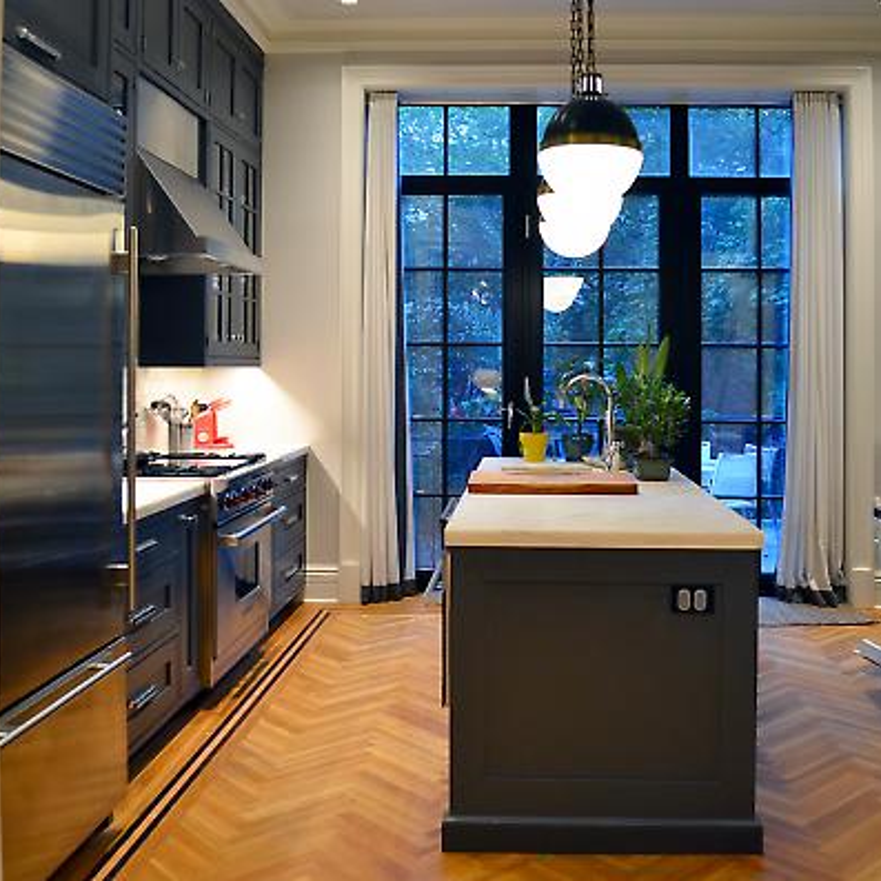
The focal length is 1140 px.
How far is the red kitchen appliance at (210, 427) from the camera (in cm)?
610.5
